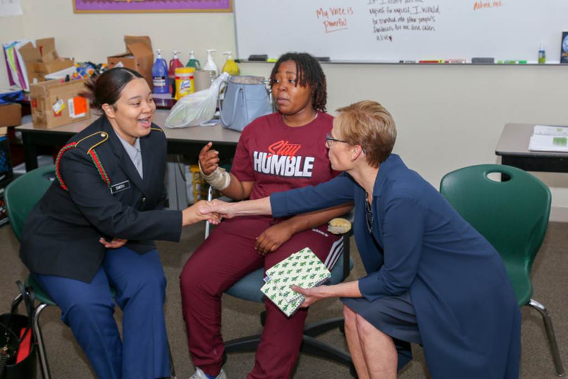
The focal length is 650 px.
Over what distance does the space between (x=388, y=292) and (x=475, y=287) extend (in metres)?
0.25

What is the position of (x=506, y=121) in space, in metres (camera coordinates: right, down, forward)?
(1.29, -0.39, 3.77)

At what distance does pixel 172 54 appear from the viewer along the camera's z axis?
4.41 metres

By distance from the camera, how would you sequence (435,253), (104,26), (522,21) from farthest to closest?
(104,26), (522,21), (435,253)

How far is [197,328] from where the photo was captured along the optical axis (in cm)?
232

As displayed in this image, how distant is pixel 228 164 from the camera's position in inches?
145

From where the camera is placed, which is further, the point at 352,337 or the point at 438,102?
the point at 438,102

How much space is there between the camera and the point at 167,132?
3414mm

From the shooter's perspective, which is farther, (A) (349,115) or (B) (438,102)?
(B) (438,102)

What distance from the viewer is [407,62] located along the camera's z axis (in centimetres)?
385

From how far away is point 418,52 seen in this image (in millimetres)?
3830

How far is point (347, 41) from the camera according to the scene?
3.96 meters

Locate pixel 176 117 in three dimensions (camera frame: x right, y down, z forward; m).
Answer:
(-0.58, -0.39, 3.50)

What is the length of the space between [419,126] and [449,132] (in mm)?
187

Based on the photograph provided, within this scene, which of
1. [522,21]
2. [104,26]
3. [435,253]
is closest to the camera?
[435,253]

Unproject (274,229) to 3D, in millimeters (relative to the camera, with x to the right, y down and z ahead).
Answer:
(-33, 145, 2352)

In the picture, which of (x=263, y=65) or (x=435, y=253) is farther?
(x=263, y=65)

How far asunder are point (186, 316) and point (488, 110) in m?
2.32

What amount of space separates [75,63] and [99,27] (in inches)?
12.2

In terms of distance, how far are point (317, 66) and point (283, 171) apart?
475mm

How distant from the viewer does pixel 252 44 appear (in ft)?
13.7

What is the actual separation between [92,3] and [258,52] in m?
1.29

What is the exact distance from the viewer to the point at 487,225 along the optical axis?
2.39 metres
